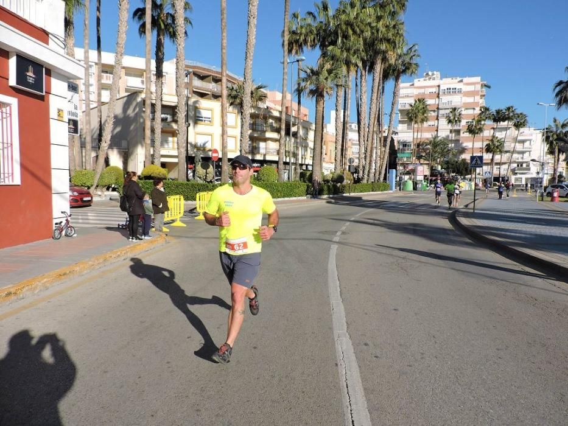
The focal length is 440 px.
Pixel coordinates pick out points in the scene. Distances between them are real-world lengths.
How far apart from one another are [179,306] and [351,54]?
1361 inches

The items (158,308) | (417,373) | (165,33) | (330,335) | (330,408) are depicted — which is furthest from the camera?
(165,33)

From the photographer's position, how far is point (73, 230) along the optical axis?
1052 centimetres

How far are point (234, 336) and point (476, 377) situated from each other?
2023mm

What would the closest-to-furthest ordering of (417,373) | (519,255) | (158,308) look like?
(417,373) → (158,308) → (519,255)

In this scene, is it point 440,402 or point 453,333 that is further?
point 453,333

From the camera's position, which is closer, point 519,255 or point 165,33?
point 519,255

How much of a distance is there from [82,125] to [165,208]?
38.5 meters

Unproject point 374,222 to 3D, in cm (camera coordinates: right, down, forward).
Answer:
(357, 37, 1712)

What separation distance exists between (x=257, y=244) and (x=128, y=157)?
43307 mm

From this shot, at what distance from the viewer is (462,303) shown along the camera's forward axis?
571 cm

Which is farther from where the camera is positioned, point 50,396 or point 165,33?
point 165,33

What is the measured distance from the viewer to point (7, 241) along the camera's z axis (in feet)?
28.3

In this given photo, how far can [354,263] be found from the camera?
8.44 m

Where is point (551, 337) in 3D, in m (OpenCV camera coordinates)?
(2.74, 1.27, 4.46)

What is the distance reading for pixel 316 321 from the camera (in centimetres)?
488

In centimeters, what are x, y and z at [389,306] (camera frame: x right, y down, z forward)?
(133, 118, 550)

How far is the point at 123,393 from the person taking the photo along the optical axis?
3188 millimetres

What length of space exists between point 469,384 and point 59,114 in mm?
10292

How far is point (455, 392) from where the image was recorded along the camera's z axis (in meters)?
3.22

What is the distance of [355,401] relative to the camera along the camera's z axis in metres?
3.09

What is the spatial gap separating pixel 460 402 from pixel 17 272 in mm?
6191

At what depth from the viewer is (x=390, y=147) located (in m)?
69.6
